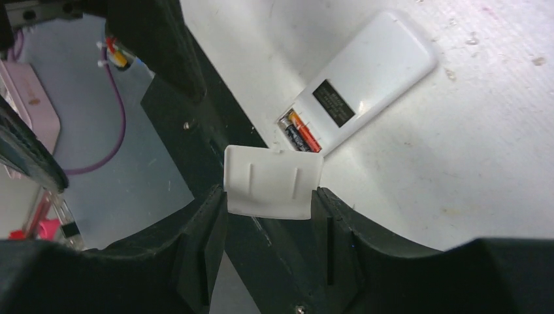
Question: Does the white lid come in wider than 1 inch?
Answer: yes

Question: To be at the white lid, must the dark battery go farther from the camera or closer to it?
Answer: closer

